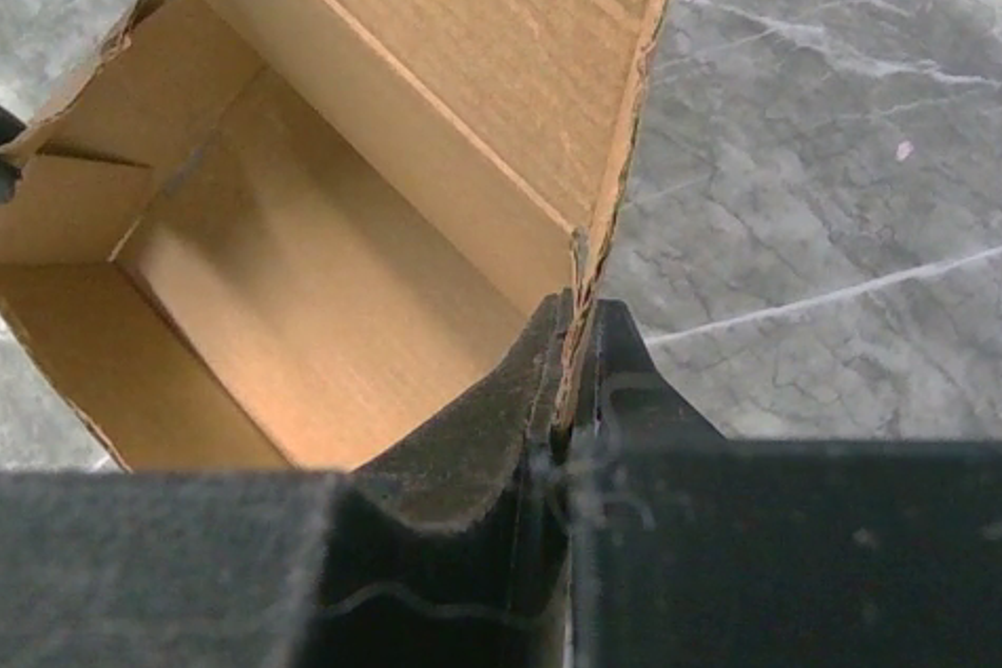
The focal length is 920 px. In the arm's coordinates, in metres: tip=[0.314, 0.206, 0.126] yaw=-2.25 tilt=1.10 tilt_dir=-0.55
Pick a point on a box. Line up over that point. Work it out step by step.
Box: at (325, 161)
Going straight down, the gripper lands at: (707, 353)
Error right in the image ≈ -0.120 m
Error up in the image ≈ 0.061 m
Image right, in the arm's axes = (cos(yaw), sin(yaw)) = (cos(-2.25), sin(-2.25)) = (-0.628, -0.778)
Image up, in the arm's axes = (-sin(yaw), cos(yaw)) = (0.778, -0.628)
Move = error right * image right + error up * image up = -0.120 * (-0.628, -0.778) + 0.061 * (0.778, -0.628) = (0.123, 0.055) m
New position = tip + move = (0.314, 0.206) + (0.123, 0.055) = (0.437, 0.261) m
Distance to move = sqrt(0.123^2 + 0.055^2) = 0.135 m
Already lined up (within 0.02 m)? 0.135 >= 0.02, so no
